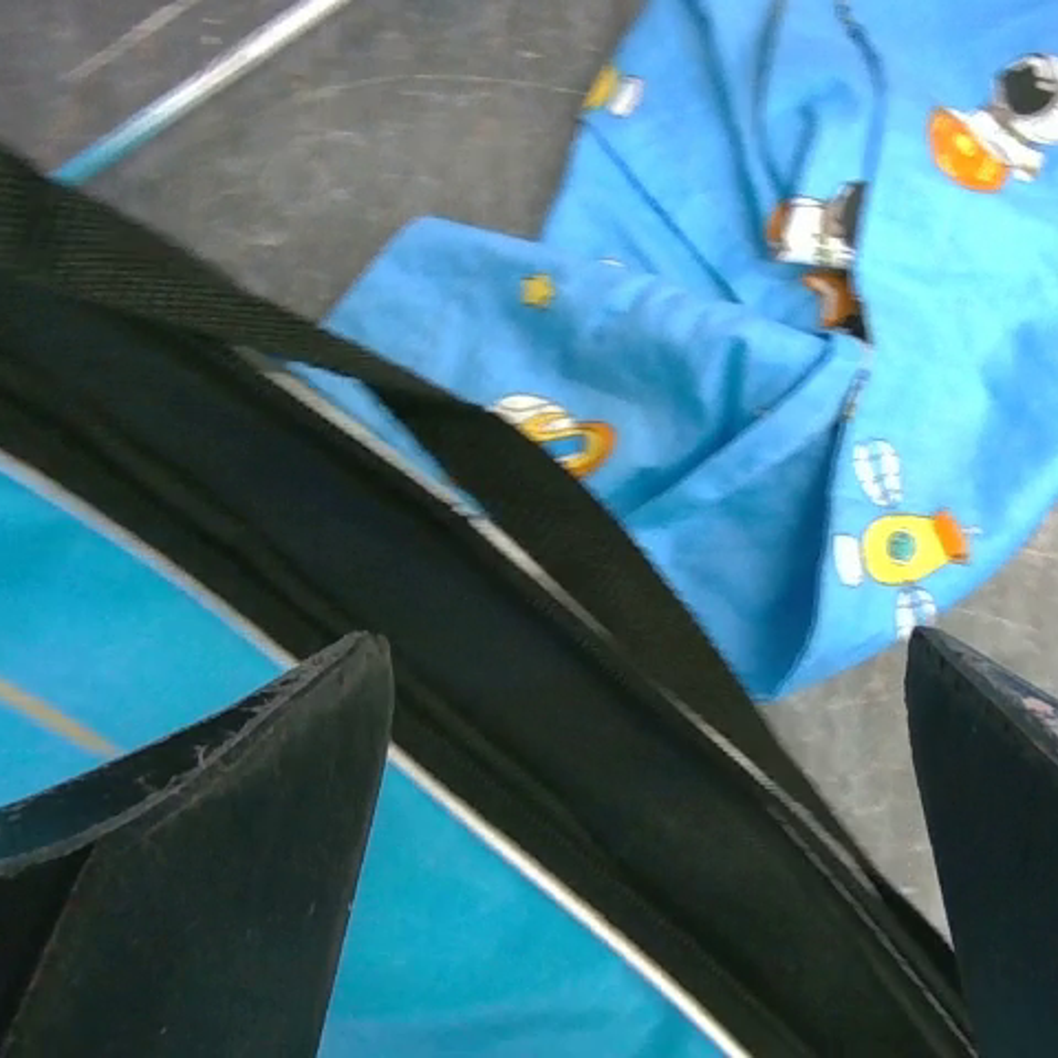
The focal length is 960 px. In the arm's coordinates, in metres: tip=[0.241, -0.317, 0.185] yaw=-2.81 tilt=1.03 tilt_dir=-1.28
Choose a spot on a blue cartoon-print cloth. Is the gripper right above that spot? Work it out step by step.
Blue cartoon-print cloth: at (827, 325)
Spot straight below the gripper: (618, 662)
Gap right in the picture ~ 0.070 m
Gap up in the picture ~ 0.111 m
Picture right, in the arm's axes = (cos(yaw), sin(yaw)) = (cos(-2.81), sin(-2.81)) = (-0.946, -0.326)
Picture up, in the arm's axes = (-sin(yaw), cos(yaw)) = (0.326, -0.946)
Move = gap right * picture right + gap up * picture up = 0.070 * (-0.946, -0.326) + 0.111 * (0.326, -0.946) = (-0.030, -0.128) m
Goal = tip + move = (0.241, -0.317) + (-0.030, -0.128) = (0.211, -0.445) m
Distance to move = sqrt((-0.030)**2 + (-0.128)**2) = 0.131 m
Lined up (within 0.02 m)? 0.131 >= 0.02, so no
